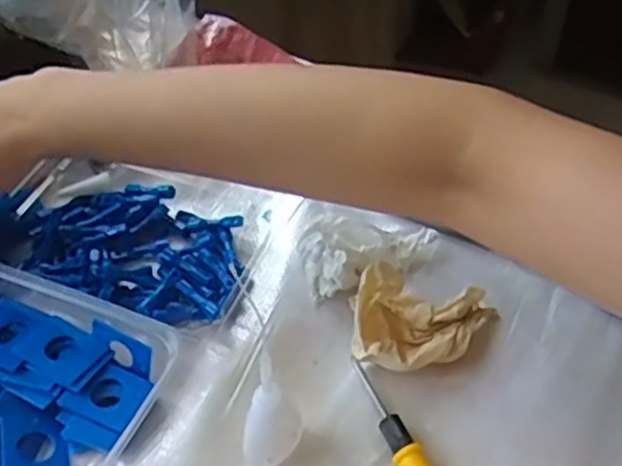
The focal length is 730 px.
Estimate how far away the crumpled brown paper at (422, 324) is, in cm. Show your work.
Edges: (353, 316), (498, 316)
Physical size ≈ 8.6 cm
Size in the image = 498 − 353 = 145 px
Depth = focal length × physical size / size in the image = 730 × 8.6 / 145 = 43.3 cm
